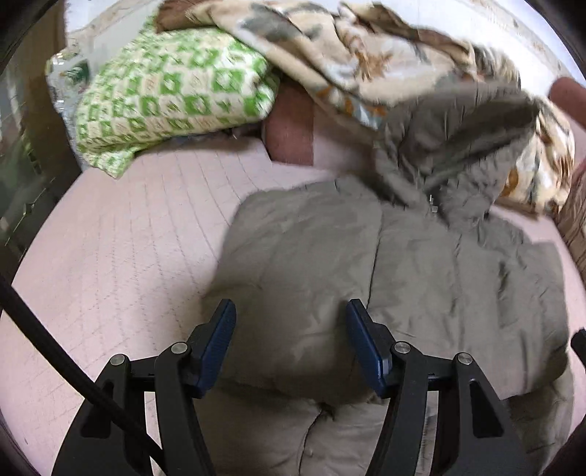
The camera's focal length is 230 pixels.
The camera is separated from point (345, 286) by 0.144 metres.
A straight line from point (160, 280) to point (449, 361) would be 0.265 metres long.
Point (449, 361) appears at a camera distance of 0.065 metres.
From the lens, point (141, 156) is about 0.377 metres away.
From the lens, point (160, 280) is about 0.223 metres away.
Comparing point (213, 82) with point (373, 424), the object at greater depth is point (213, 82).
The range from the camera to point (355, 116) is 0.287 metres.
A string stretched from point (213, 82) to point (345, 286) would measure 0.300 metres.
